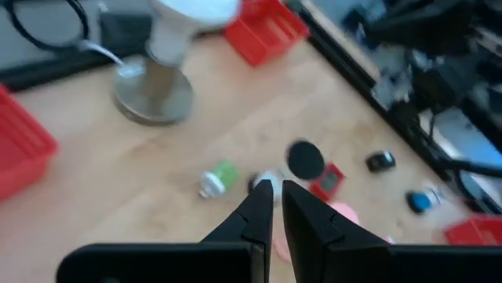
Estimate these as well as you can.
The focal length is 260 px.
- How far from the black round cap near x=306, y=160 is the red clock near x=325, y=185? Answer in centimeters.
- 5 cm
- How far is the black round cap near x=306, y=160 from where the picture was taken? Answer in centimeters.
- 40 cm
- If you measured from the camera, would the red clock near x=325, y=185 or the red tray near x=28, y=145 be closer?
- the red tray
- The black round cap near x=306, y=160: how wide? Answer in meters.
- 0.06 m
